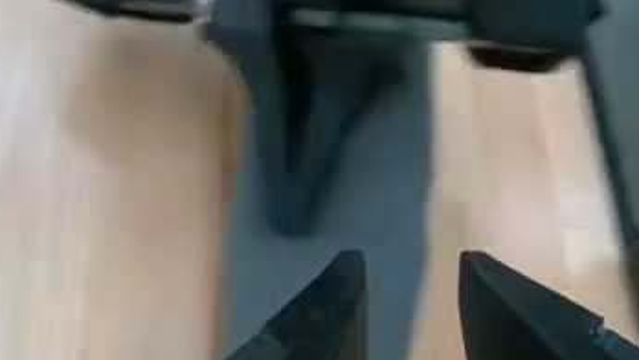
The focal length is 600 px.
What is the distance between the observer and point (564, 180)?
0.34m

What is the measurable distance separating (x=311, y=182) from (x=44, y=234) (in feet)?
0.33

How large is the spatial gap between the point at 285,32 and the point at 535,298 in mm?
148

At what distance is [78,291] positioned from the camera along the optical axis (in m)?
0.22

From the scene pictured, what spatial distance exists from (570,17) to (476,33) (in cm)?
2.9

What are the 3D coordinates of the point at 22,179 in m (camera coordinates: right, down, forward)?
(-0.112, 0.000, 0.232)

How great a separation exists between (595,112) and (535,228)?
110 millimetres

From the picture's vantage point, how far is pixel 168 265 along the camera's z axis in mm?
238

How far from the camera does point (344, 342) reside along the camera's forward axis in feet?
0.24

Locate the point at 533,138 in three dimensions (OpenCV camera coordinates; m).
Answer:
(0.125, -0.024, 0.340)

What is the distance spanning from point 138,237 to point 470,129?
185mm

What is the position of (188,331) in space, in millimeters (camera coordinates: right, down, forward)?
(-50, 58, 230)

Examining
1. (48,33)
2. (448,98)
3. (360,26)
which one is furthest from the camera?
(448,98)

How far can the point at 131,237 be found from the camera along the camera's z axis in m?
0.24

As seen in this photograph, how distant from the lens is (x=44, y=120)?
24.4 cm

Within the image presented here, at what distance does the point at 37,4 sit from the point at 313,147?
141 mm

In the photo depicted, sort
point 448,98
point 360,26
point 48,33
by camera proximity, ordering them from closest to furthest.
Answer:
1. point 360,26
2. point 48,33
3. point 448,98

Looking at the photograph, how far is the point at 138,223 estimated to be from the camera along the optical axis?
240 millimetres

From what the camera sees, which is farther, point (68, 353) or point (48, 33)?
point (48, 33)

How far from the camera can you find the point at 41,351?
211 millimetres

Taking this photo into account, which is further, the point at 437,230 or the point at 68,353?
the point at 437,230

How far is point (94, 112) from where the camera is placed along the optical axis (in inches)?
9.94

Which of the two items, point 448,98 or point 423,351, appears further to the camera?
point 448,98
